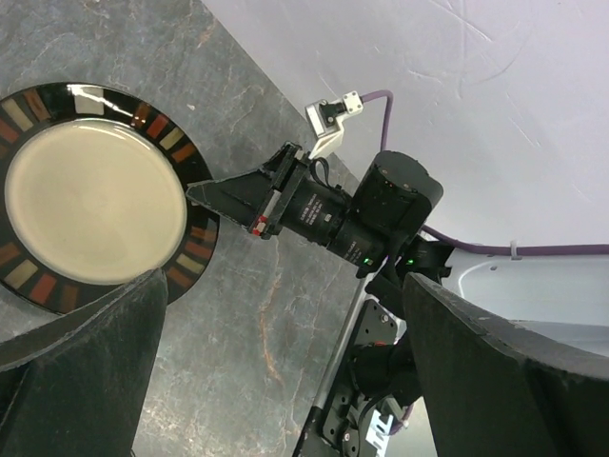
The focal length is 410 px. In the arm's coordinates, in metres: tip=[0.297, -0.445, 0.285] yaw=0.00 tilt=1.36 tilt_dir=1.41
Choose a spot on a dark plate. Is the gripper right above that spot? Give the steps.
Dark plate: pixel (44, 107)
Spot straight below the gripper: (93, 356)
Offset right in the image: about -0.086 m
Offset up in the image: about 0.202 m
Image right, in the arm's axes = (cos(yaw), sin(yaw)) = (cos(0.00), sin(0.00)) = (1.000, 0.000)
Image up, in the arm's axes = (-sin(yaw), cos(yaw)) = (0.000, 1.000)
Move = offset right * image right + offset up * image up = -0.086 * (1.000, 0.000) + 0.202 * (0.000, 1.000) = (-0.086, 0.202) m
New position = tip + move = (0.297, -0.445) + (-0.086, 0.202) = (0.211, -0.243) m
Length of the move = sqrt((-0.086)^2 + 0.202^2) = 0.220 m
Lined up (within 0.02 m)? 0.220 >= 0.02, so no
